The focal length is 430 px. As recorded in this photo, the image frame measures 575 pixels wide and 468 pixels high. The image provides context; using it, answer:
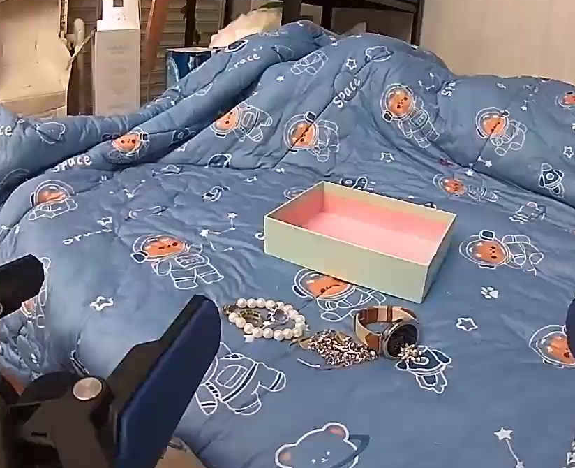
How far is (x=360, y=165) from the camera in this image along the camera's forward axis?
76.7 centimetres

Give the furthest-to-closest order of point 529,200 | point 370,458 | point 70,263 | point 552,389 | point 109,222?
point 529,200, point 109,222, point 70,263, point 552,389, point 370,458

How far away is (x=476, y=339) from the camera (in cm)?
37.0

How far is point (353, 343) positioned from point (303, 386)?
0.073 m

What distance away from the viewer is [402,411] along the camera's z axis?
297 millimetres

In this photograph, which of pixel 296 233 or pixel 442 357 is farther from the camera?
pixel 296 233

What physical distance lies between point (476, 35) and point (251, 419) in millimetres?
1604

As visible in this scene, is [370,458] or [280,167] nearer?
[370,458]

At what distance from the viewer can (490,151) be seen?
2.319 ft

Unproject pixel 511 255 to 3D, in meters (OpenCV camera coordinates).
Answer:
(0.285, 0.034, 0.501)

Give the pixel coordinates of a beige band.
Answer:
(389, 327)

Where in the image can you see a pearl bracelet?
(266, 317)

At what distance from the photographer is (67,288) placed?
0.419m

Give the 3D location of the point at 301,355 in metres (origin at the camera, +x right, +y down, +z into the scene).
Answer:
(0.009, 0.104, 0.361)

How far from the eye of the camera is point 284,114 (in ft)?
2.519

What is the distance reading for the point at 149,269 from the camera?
46.7cm

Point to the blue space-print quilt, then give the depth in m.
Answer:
(513, 379), 0.316 m

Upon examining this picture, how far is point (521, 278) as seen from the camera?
45.7 cm

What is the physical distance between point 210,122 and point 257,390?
1.947 ft

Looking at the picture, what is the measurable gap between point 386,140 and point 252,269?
0.434 m
